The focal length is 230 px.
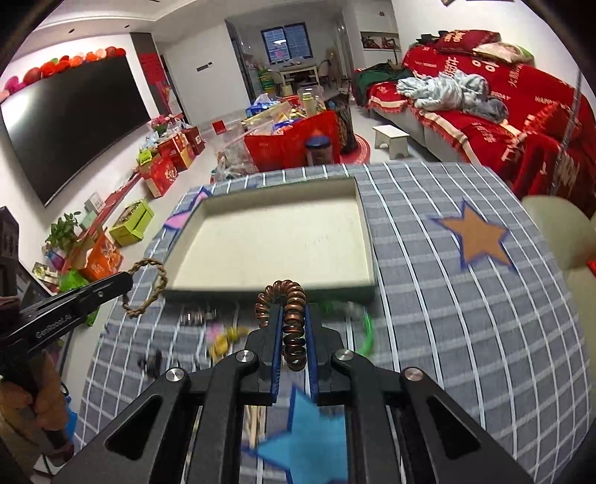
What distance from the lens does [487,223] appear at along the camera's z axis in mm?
266

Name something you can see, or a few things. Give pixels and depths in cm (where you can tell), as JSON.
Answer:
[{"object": "grey checked bench", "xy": [447, 298], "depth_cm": 21.5}, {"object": "coppery coiled bracelet", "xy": [290, 302]}]

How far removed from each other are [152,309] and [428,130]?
1.602 m

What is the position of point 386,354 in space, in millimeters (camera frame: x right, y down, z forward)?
(93, 98, 196)

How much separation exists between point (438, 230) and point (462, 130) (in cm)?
101.1

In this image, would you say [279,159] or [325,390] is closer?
[325,390]

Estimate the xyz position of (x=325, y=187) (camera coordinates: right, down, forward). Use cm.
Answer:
(5.7, -11.3, 36.9)

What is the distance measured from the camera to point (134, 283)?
34.8cm

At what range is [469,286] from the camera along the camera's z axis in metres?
0.215

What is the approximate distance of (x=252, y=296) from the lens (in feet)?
0.839

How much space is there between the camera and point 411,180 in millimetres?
375

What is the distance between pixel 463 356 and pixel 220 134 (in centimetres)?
102.6

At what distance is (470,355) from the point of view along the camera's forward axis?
0.541ft

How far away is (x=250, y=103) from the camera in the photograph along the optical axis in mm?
3912

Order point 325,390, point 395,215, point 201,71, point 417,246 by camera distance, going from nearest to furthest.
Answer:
1. point 325,390
2. point 417,246
3. point 395,215
4. point 201,71

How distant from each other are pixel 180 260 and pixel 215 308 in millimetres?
125

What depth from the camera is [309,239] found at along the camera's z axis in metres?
0.321

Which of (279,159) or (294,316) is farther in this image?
(279,159)
